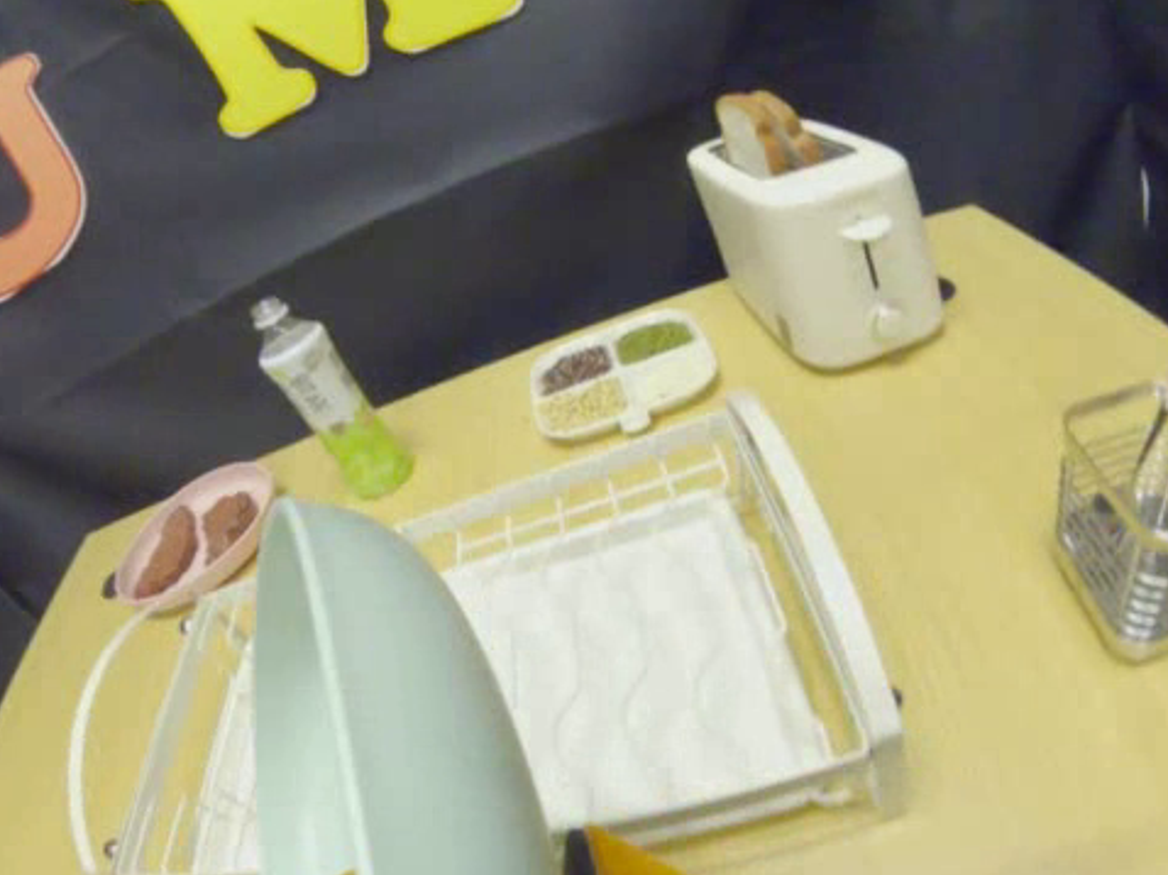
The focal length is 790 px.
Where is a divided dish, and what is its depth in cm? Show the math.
Location: (621, 372)
Endpoints: (532, 403), (715, 350)
Size in the image = sqrt((715 - 532)^2 + (403 - 350)^2) = 191 px
Real size: about 17.4 cm
Distance from the camera = focal length * real size / size in the image = 790 * 17.4 / 191 = 72.0 cm
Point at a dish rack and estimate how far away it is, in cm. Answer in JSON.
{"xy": [614, 648], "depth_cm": 43.6}
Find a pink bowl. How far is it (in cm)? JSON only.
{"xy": [194, 534], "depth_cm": 79.6}
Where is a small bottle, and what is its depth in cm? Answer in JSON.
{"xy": [331, 397], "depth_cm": 65.1}
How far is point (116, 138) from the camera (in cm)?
68.2
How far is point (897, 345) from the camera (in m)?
0.54
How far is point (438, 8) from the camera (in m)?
0.63
